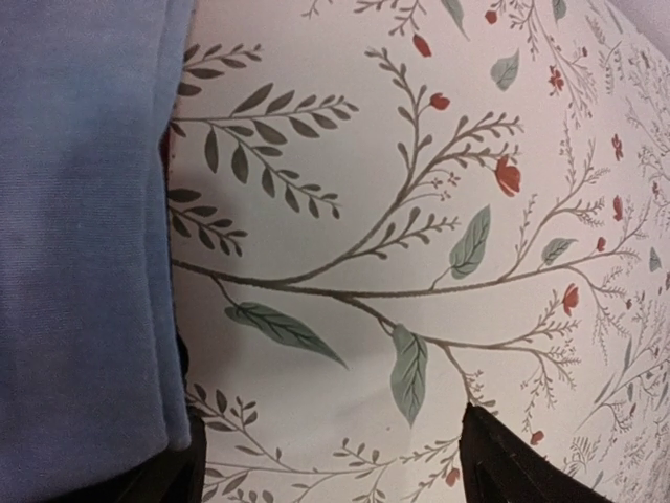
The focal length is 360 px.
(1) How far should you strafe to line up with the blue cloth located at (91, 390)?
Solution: I'd say 54 mm to the left.
